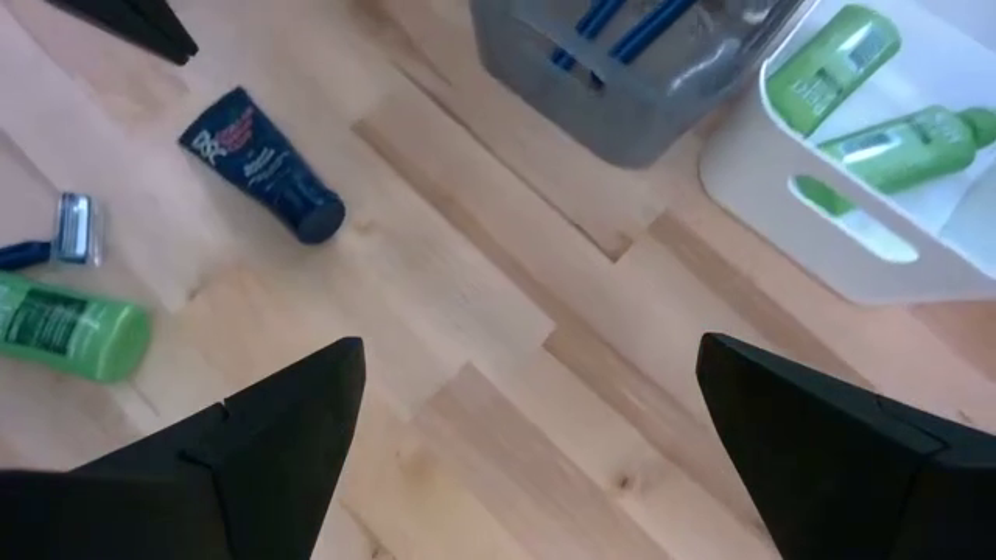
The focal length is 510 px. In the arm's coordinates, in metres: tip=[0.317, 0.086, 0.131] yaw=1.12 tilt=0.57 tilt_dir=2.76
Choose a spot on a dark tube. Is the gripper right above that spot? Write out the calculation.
Dark tube: at (262, 164)
Going straight down, the gripper lands at: (530, 376)
Error right in the image ≈ -0.133 m
Error up in the image ≈ 0.102 m
Image right, in the arm's axes = (cos(yaw), sin(yaw)) = (cos(1.12), sin(1.12)) = (0.436, 0.900)
Image up, in the arm's axes = (-sin(yaw), cos(yaw)) = (-0.900, 0.436)
Move = error right · image right + error up · image up = -0.133 · (0.436, 0.900) + 0.102 · (-0.900, 0.436) = (-0.150, -0.075) m
New position = tip + move = (0.317, 0.086) + (-0.150, -0.075) = (0.167, 0.011) m
Distance to move = √((-0.150)² + (-0.075)²) = 0.168 m
Lined up (within 0.02 m)? 0.168 ≥ 0.02, so no
